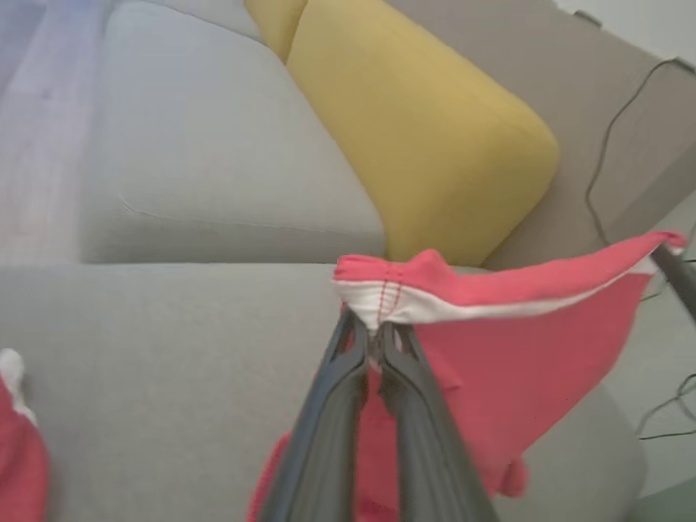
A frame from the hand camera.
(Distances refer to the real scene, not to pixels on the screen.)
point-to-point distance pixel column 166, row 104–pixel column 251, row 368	623mm
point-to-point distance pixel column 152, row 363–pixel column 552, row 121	928mm
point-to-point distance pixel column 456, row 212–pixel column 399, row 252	162mm
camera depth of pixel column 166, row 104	740mm
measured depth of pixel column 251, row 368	391mm
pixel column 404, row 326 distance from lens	92mm
